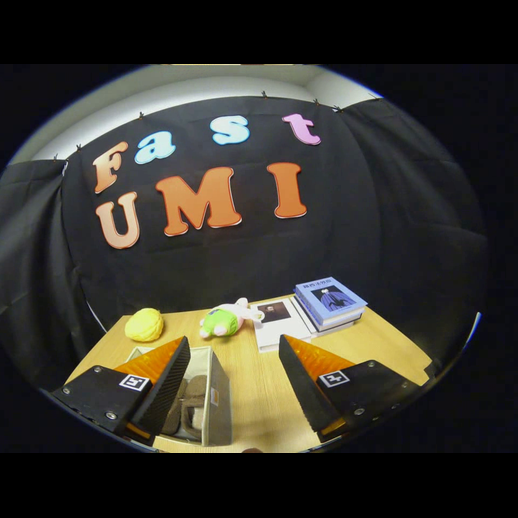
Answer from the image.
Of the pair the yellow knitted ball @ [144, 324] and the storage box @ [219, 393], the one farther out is the yellow knitted ball.
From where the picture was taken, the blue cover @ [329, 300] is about 51.6 cm away.
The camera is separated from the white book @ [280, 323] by 53.9 cm.
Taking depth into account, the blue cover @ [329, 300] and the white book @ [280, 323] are 18.1 cm apart.
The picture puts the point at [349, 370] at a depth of 7.1 cm.
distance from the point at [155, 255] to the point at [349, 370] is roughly 87.3 cm
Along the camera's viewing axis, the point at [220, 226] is 77.1 cm out.
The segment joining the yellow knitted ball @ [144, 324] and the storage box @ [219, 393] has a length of 43.6 cm.
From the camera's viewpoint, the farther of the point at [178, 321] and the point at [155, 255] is the point at [155, 255].
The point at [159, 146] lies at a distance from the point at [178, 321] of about 98.6 cm.
